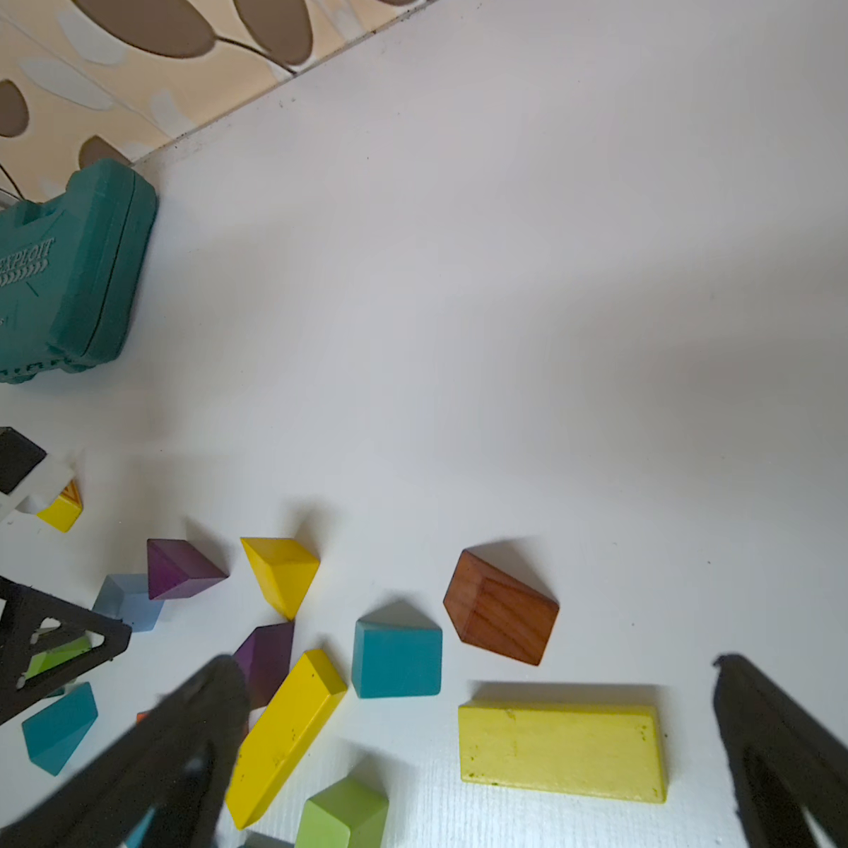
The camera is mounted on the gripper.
<question>Along the approach vector, what's the offset from the TCP to the yellow bar?
1: 0.06m
2: 0.03m</question>
<answer>1</answer>
<question>What two moves in the plane normal to the approach direction would put the TCP in line with the yellow bar?
1: right 0.04m and down 0.12m
2: right 0.04m and up 0.12m
3: left 0.04m and down 0.12m
4: left 0.04m and up 0.12m</question>
<answer>1</answer>
